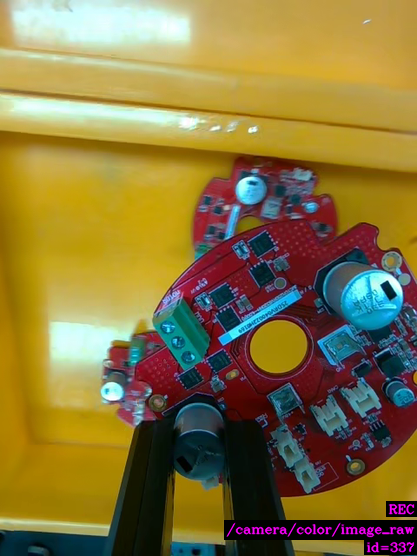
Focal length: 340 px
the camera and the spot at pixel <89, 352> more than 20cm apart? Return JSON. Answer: {"result": true}
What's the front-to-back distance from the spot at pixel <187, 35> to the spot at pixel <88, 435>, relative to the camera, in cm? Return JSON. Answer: {"result_cm": 12.5}
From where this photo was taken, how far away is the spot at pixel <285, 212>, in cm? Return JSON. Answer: {"result_cm": 21.0}
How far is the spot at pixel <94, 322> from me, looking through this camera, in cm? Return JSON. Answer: {"result_cm": 25.9}
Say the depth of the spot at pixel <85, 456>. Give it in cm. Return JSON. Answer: {"result_cm": 30.4}
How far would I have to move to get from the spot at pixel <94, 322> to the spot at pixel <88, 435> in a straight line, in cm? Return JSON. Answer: {"result_cm": 12.3}
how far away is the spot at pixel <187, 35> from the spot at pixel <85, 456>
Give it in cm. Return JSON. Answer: {"result_cm": 33.3}
